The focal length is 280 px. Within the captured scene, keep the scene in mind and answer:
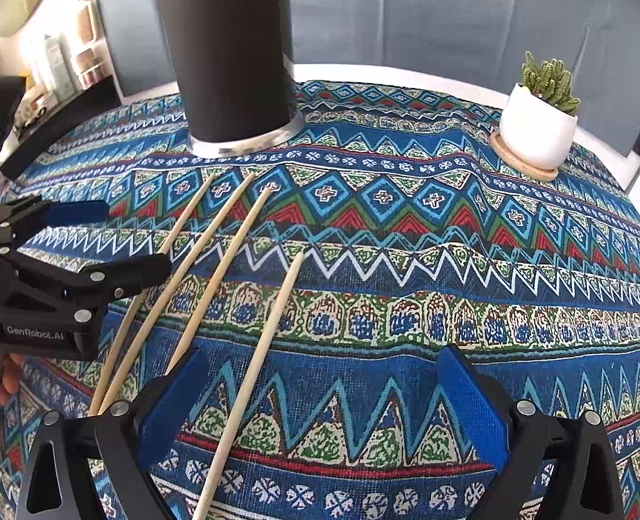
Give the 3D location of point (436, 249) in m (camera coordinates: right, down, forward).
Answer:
(0.063, -0.006, 0.145)

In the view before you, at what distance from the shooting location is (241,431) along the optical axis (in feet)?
0.31

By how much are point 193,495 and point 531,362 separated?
16.7 cm

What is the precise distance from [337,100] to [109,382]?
0.33m

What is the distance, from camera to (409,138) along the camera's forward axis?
232mm

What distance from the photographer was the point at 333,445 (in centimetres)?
9.1

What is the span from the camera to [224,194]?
185mm

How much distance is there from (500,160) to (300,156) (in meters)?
0.19

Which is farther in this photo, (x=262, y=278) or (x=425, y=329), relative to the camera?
(x=262, y=278)

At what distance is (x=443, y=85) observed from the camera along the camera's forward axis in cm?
37.2

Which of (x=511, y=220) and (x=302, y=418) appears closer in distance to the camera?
(x=302, y=418)

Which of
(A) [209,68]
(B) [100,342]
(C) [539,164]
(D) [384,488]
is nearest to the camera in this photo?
(D) [384,488]

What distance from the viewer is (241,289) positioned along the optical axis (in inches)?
5.36

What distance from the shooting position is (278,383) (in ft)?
0.36

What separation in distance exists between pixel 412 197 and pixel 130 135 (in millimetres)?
347

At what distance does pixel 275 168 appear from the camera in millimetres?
196

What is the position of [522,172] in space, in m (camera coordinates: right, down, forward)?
(0.189, -0.083, 0.205)

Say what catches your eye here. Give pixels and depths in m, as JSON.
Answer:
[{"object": "patterned cloth", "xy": [433, 249], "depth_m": 0.146}, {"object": "black cylindrical holder", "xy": [231, 57], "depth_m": 0.158}, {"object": "white pot", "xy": [537, 125], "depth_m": 0.172}]
